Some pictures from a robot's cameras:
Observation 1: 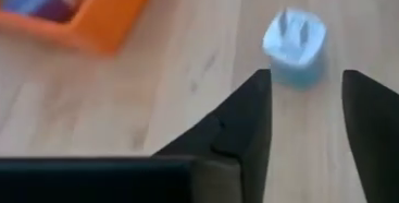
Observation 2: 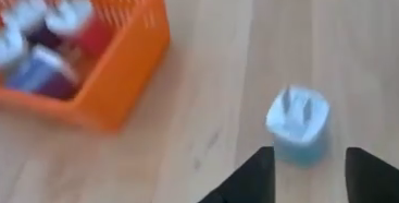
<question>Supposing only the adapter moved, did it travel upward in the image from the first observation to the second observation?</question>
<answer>no</answer>
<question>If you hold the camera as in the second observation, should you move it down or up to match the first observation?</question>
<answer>down</answer>
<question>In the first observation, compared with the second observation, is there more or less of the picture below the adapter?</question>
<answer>more</answer>
